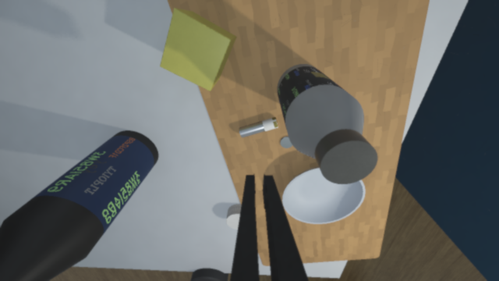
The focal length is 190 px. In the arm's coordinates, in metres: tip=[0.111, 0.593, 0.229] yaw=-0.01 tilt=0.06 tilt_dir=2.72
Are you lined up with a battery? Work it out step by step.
Battery: pixel (258, 127)
Going straight down, the gripper lands at: (258, 109)
Offset right in the picture ≈ 0.000 m
Offset up in the picture ≈ -0.020 m
Picture right, in the arm's axes = (cos(yaw), sin(yaw)) = (cos(-0.01), sin(-0.01)) = (1.000, -0.010)
Picture up, in the arm's axes = (-sin(yaw), cos(yaw)) = (0.010, 1.000)
Move = offset right × picture right + offset up × picture up = 0.000 × (1.000, -0.010) + (-0.020) × (0.010, 1.000) = (0.000, -0.020) m
Goal = tip + move = (0.111, 0.593) + (0.000, -0.020) = (0.111, 0.573) m
Distance to move = √(0.000² + (-0.020)²) = 0.02000 m
Lined up (within 0.02 m)? 0.02000 ≥ 0.02, so no
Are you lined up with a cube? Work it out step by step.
Cube: pixel (196, 48)
Going straight down, the gripper lands at: (258, 109)
Offset right in the picture ≈ -0.058 m
Offset up in the picture ≈ 0.073 m
Picture right, in the arm's axes = (cos(yaw), sin(yaw)) = (cos(-0.01), sin(-0.01)) = (1.000, -0.010)
Picture up, in the arm's axes = (-sin(yaw), cos(yaw)) = (0.010, 1.000)
Move = offset right × picture right + offset up × picture up = -0.058 × (1.000, -0.010) + 0.073 × (0.010, 1.000) = (-0.057, 0.074) m
Goal = tip + move = (0.111, 0.593) + (-0.057, 0.074) = (0.054, 0.667) m
Distance to move = √((-0.057)² + 0.074²) = 0.093 m
Lined up (within 0.02 m)? 0.093 ≥ 0.02, so no
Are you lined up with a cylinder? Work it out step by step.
Cylinder: pixel (233, 216)
Going straight down, the gripper lands at: (258, 109)
Offset right in the picture ≈ -0.033 m
Offset up in the picture ≈ -0.185 m
Picture right, in the arm's axes = (cos(yaw), sin(yaw)) = (cos(-0.01), sin(-0.01)) = (1.000, -0.010)
Picture up, in the arm's axes = (-sin(yaw), cos(yaw)) = (0.010, 1.000)
Move = offset right × picture right + offset up × picture up = -0.033 × (1.000, -0.010) + (-0.185) × (0.010, 1.000) = (-0.035, -0.185) m
Goal = tip + move = (0.111, 0.593) + (-0.035, -0.185) = (0.076, 0.408) m
Distance to move = √((-0.035)² + (-0.185)²) = 0.188 m
Lined up (within 0.02 m)? 0.188 ≥ 0.02, so no
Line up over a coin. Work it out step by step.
Coin: pixel (285, 142)
Going straight down, the gripper lands at: (258, 109)
Offset right in the picture ≈ 0.039 m
Offset up in the picture ≈ -0.047 m
Picture right, in the arm's axes = (cos(yaw), sin(yaw)) = (cos(-0.01), sin(-0.01)) = (1.000, -0.010)
Picture up, in the arm's axes = (-sin(yaw), cos(yaw)) = (0.010, 1.000)
Move = offset right × picture right + offset up × picture up = 0.039 × (1.000, -0.010) + (-0.047) × (0.010, 1.000) = (0.039, -0.047) m
Goal = tip + move = (0.111, 0.593) + (0.039, -0.047) = (0.150, 0.546) m
Distance to move = √(0.039² + (-0.047)²) = 0.061 m
Lined up before the move (within 0.02 m)? 0.061 ≥ 0.02, so no
